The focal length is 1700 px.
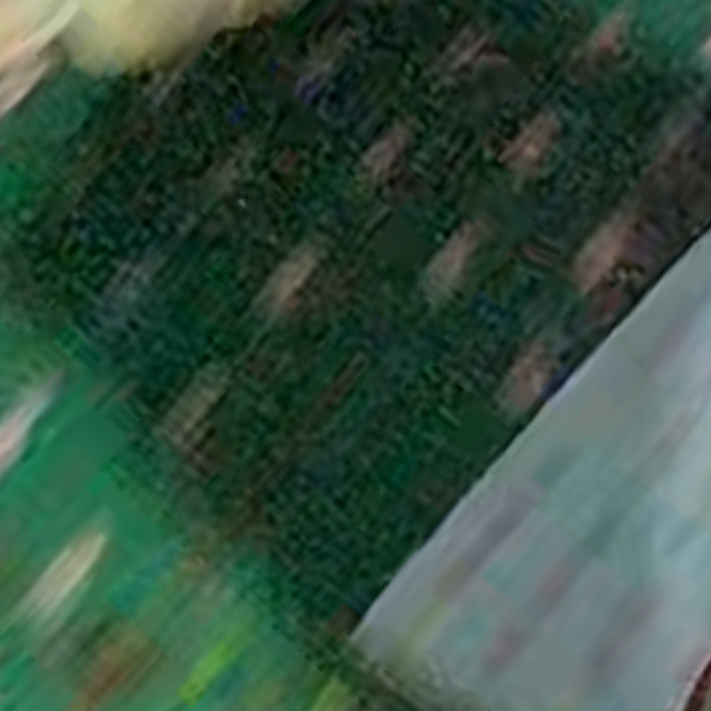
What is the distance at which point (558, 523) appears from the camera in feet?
1.95

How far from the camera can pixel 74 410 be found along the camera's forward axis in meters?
0.62

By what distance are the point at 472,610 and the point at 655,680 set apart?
6.9 cm

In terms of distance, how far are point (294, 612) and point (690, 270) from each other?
219 millimetres

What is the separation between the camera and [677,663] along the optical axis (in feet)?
1.82

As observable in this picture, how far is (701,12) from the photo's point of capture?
77.2 cm

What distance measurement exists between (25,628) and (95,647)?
2.4 centimetres

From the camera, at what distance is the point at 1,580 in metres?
0.57

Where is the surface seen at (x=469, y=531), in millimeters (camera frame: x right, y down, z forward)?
(41, 63, 601)

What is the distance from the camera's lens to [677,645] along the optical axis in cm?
56.0

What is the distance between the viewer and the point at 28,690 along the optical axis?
551 mm

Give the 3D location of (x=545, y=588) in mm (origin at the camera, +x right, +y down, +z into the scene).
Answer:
(66, 80, 583)

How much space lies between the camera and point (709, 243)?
2.262 ft

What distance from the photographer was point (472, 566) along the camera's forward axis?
59.5 centimetres

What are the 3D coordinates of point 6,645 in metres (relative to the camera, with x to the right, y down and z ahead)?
(-0.112, 0.093, 0.559)
